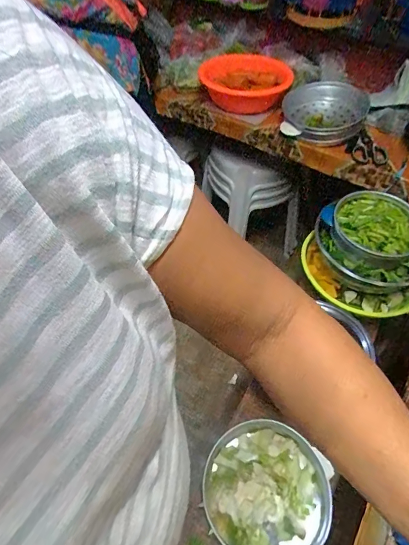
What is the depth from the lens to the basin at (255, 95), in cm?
113.3
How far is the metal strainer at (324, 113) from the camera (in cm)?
106.4
